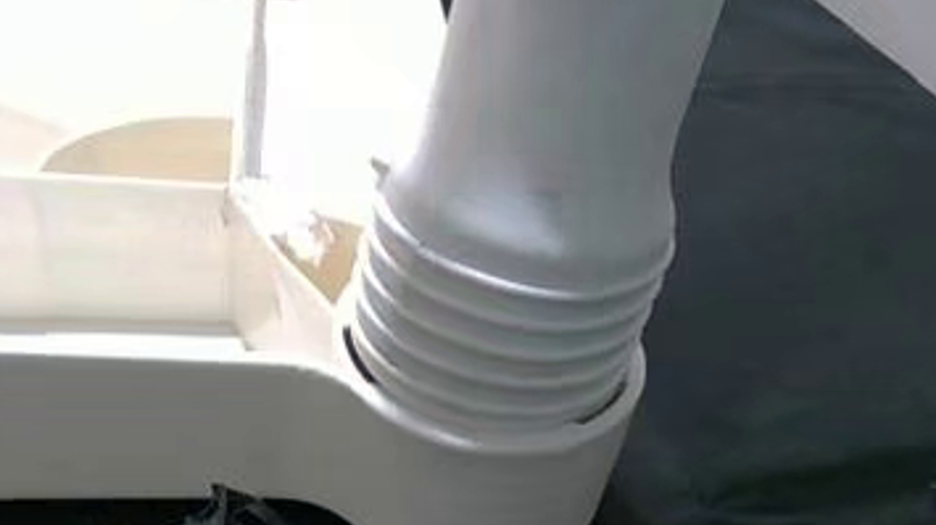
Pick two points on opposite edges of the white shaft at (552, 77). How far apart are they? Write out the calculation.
Actual size ≈ 3.7 cm
Edge pixels: (446, 48), (682, 113)
Size in the image = √((682 − 446)² + (113 − 48)²) = 245 px
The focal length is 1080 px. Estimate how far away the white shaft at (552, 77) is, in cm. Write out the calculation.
Distance = focal length × actual size ÷ size in the image = 1080 × 3.7 ÷ 245 = 16.3 cm
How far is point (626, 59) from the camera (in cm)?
15.2
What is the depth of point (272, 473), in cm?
20.3
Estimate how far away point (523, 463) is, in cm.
18.8
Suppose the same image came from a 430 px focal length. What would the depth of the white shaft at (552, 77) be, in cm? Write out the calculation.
Distance = focal length × actual size ÷ size in the image = 430 × 3.7 ÷ 245 = 6.5 cm
